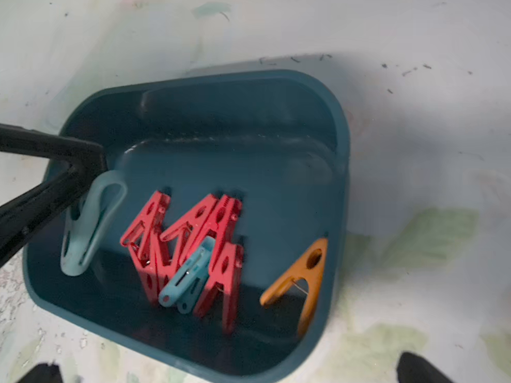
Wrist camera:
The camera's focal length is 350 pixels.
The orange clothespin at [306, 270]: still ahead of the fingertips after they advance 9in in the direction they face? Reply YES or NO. NO
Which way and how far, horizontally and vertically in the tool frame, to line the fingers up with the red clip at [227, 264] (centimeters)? 0.4cm right / 8.1cm down
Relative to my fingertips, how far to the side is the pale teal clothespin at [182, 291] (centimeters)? 2.8cm left
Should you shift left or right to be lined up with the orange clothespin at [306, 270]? Right
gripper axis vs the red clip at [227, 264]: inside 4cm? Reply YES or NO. NO
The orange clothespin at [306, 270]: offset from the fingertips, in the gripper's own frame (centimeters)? 5.4cm right / 6.1cm down / 11.1cm forward
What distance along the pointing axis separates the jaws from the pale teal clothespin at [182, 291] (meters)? 0.127m
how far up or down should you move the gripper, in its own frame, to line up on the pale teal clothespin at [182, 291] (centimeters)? 9.4cm down
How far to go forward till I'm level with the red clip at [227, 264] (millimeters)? 139mm
